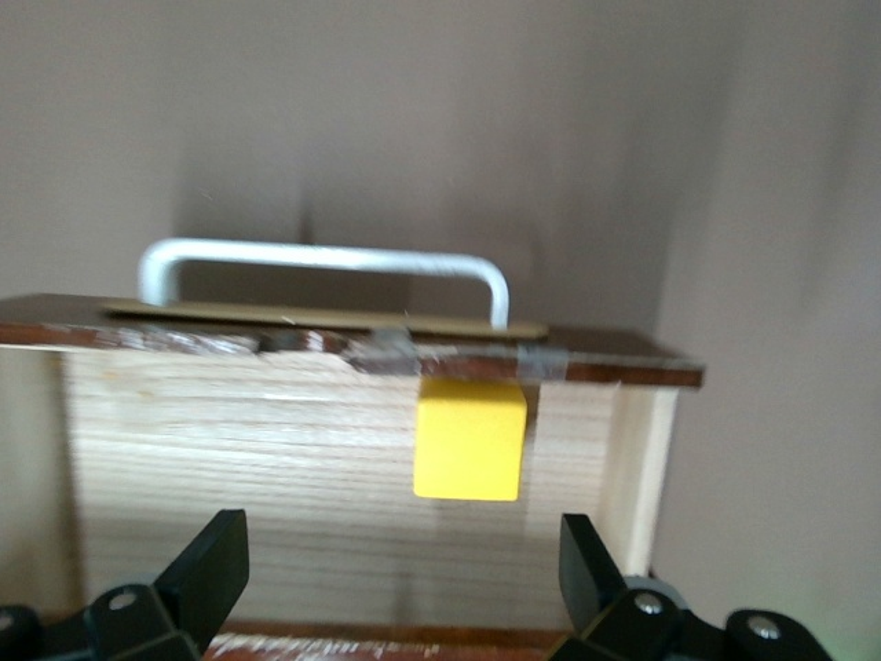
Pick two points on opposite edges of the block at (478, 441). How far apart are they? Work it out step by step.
Real size: about 5.8 cm
Opposite edges: (415, 437), (524, 444)
Apparent size = sqrt((524 - 415)^2 + (444 - 437)^2) = 109 px
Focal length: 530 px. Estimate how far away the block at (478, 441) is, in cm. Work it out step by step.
Depth = focal length * real size / apparent size = 530 * 5.8 / 109 = 28.2 cm
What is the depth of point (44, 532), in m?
0.299
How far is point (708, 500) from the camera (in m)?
0.448
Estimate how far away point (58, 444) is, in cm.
29.6
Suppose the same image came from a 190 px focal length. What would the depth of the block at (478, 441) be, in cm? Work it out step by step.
Depth = focal length * real size / apparent size = 190 * 5.8 / 109 = 10.1 cm
